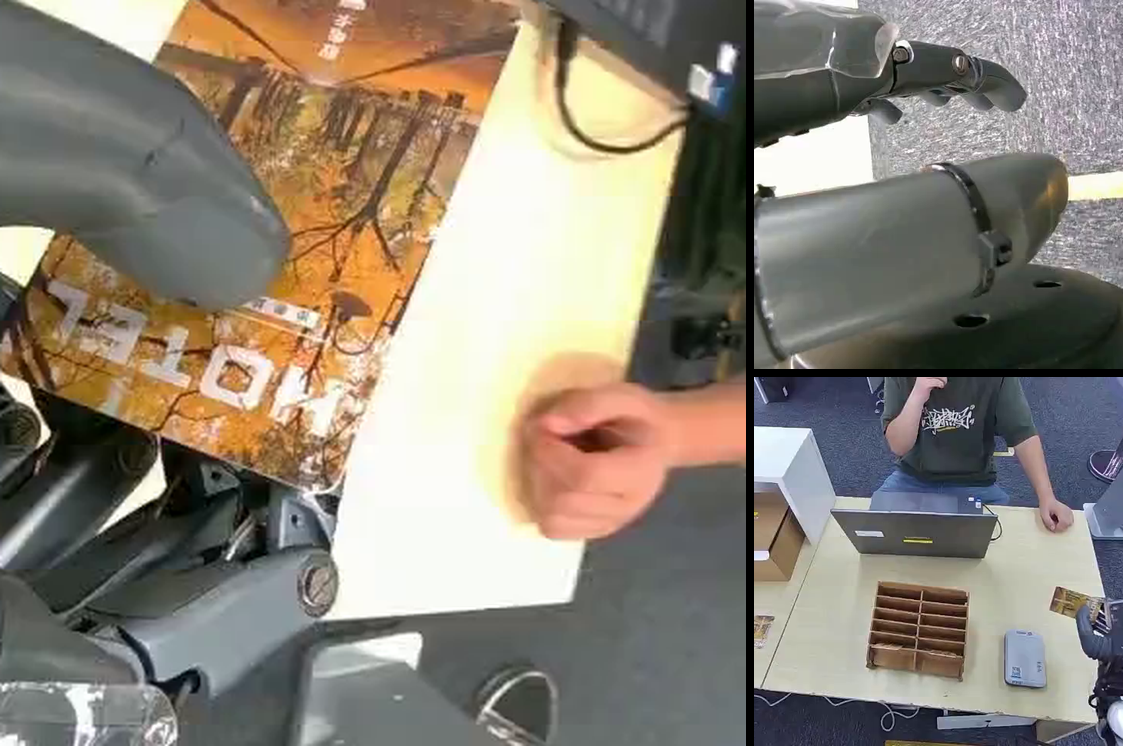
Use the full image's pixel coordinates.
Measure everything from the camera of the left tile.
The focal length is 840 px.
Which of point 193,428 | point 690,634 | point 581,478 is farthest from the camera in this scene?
point 690,634

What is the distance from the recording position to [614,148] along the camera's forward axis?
0.514 m

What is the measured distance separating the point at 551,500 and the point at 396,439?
11.9 cm

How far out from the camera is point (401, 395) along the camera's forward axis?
17.31 inches

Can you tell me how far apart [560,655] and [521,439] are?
170.6cm

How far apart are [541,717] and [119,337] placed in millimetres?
2148

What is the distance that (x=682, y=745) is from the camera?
8.602ft

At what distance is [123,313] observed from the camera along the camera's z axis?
12.7cm

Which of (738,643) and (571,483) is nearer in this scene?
(571,483)

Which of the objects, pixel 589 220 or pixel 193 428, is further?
pixel 589 220

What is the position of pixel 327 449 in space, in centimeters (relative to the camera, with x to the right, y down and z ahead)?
(-0.7, 1.1, 12.0)

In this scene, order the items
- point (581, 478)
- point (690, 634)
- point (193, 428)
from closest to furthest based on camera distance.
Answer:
point (193, 428) < point (581, 478) < point (690, 634)

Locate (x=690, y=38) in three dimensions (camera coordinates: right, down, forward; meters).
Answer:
(0.184, -0.197, 0.520)

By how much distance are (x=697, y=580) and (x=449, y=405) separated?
7.396 feet

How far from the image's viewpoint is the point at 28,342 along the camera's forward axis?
5.00 inches

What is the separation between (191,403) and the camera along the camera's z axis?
4.83 inches

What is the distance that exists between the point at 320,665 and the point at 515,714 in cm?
68.5

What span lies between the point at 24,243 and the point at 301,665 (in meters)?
1.388

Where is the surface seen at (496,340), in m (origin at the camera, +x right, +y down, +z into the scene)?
(0.069, -0.018, 0.492)

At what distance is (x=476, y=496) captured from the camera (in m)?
0.504

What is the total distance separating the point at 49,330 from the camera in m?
0.127

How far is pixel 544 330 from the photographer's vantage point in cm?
52.4

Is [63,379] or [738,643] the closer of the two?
[63,379]
